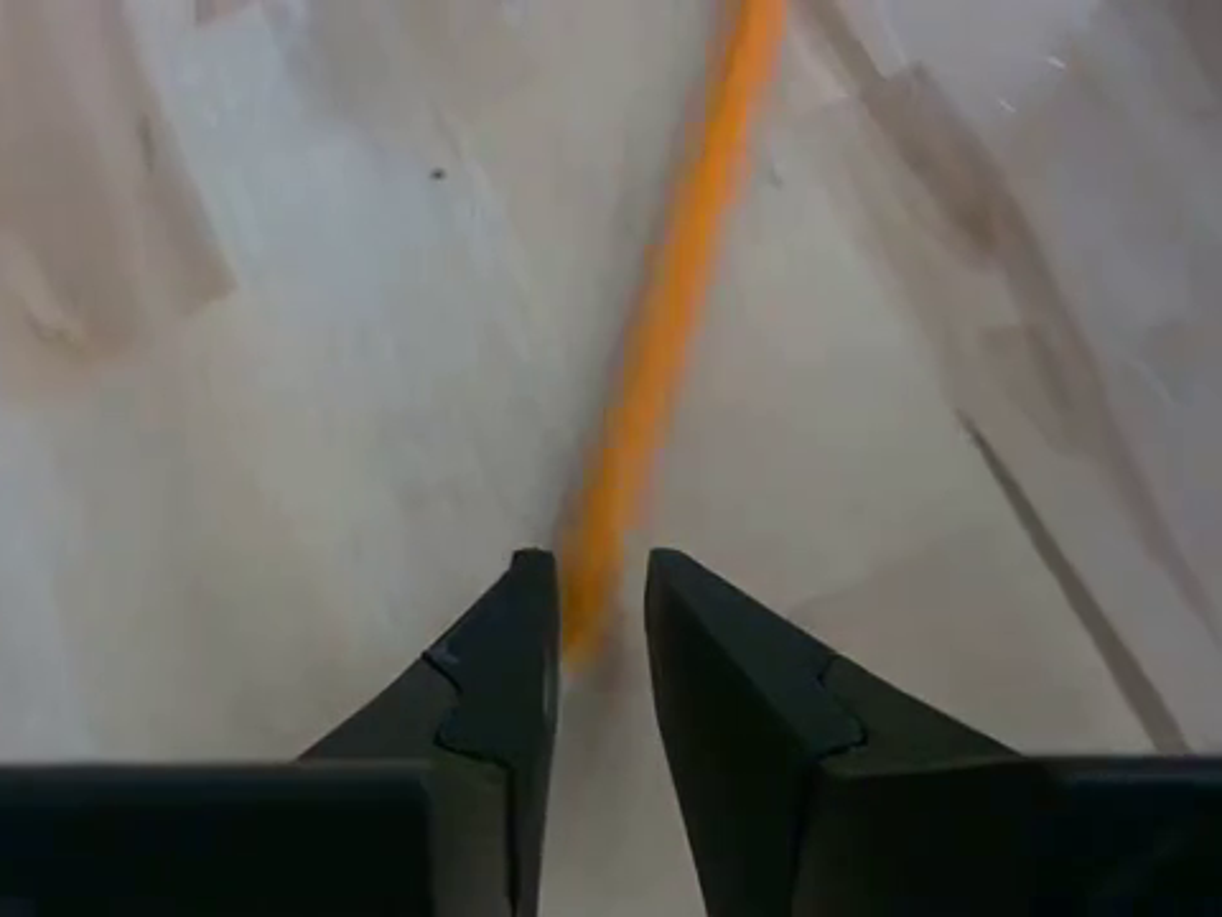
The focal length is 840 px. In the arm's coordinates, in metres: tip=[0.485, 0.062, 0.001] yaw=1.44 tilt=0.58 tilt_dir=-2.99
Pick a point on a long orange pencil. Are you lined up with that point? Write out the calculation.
Long orange pencil: at (675, 284)
Spot straight below the gripper: (624, 602)
Error right in the image ≈ 0.008 m
Error up in the image ≈ 0.046 m
Image right, in the arm's axes = (cos(yaw), sin(yaw)) = (cos(1.44), sin(1.44)) = (0.130, 0.991)
Image up, in the arm's axes = (-sin(yaw), cos(yaw)) = (-0.991, 0.130)
Move = error right × image right + error up × image up = 0.008 × (0.130, 0.991) + 0.046 × (-0.991, 0.130) = (-0.045, 0.014) m
New position = tip + move = (0.485, 0.062) + (-0.045, 0.014) = (0.440, 0.076) m
Length of the move = √((-0.045)² + 0.014²) = 0.047 m
Lined up (within 0.02 m)? 0.047 ≥ 0.02, so no
